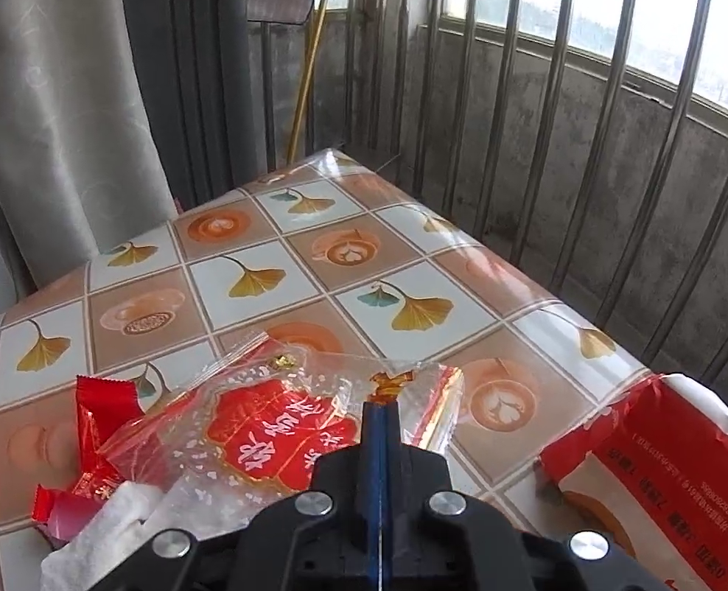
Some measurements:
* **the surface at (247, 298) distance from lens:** 35.5 cm
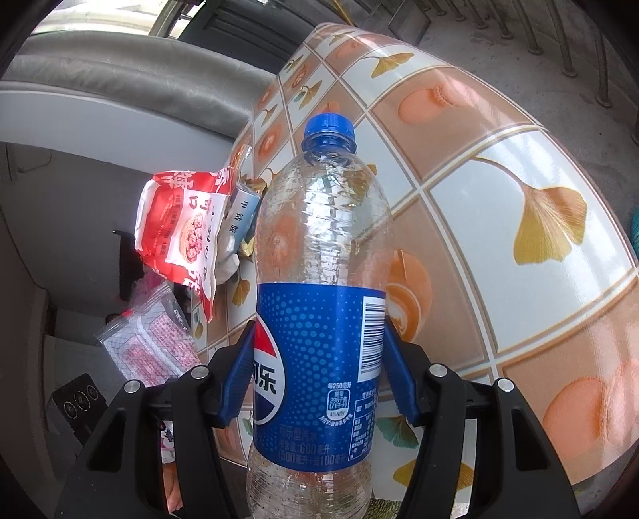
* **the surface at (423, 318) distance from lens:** 11.7 cm
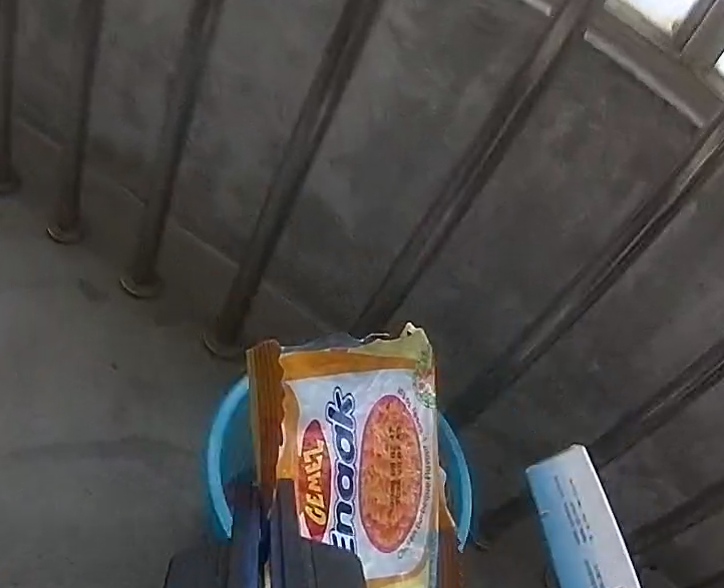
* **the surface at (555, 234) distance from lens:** 68.4 cm
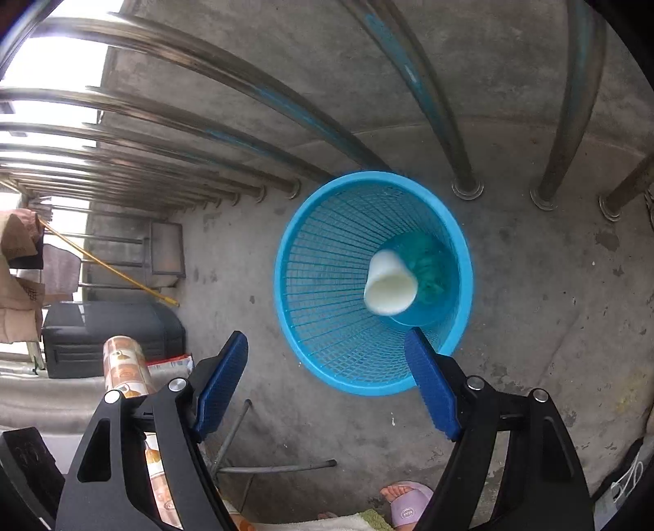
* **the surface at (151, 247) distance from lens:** 104.1 cm
